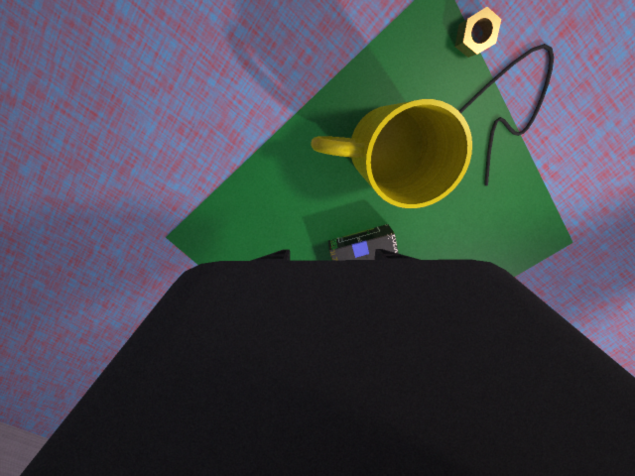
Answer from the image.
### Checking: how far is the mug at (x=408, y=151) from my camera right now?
24.9 cm

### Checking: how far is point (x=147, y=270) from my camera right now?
30.2 cm

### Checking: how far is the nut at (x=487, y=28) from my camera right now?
20.9 cm

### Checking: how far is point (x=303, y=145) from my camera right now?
24.9 cm

